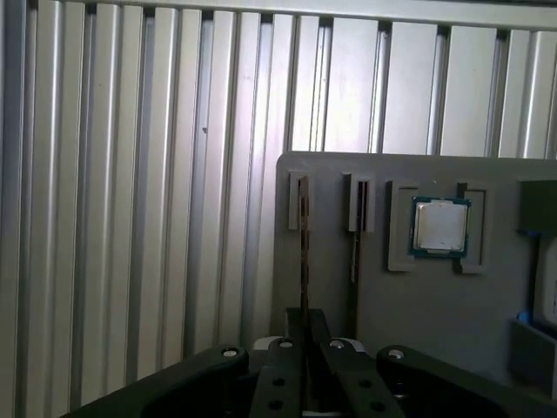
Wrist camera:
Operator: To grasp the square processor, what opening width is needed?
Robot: 0.035m.
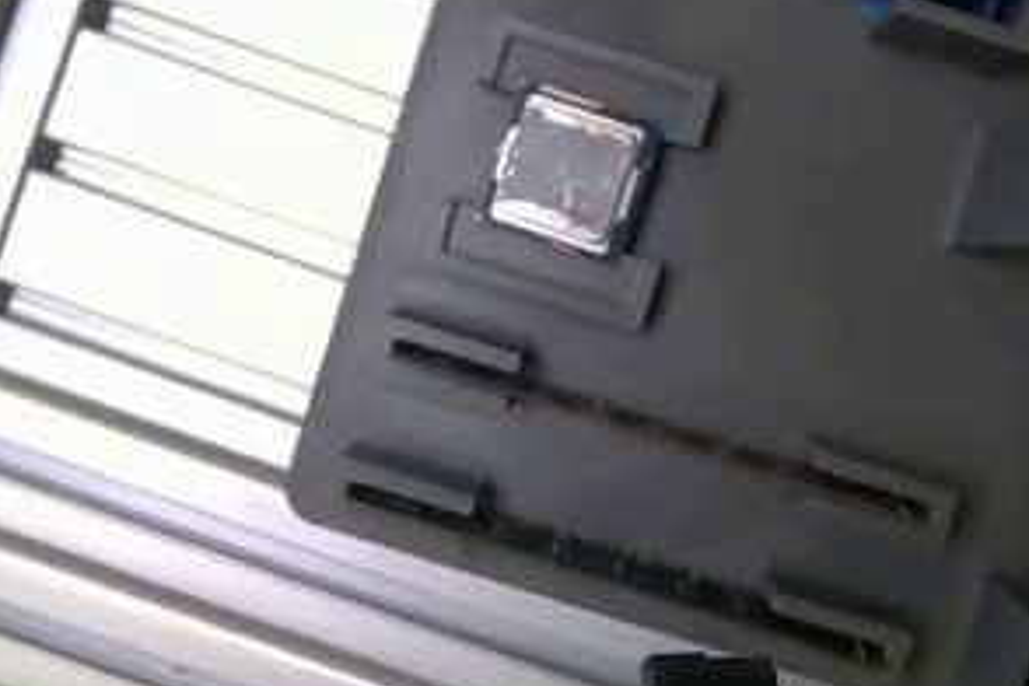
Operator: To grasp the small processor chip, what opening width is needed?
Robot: 0.035m.
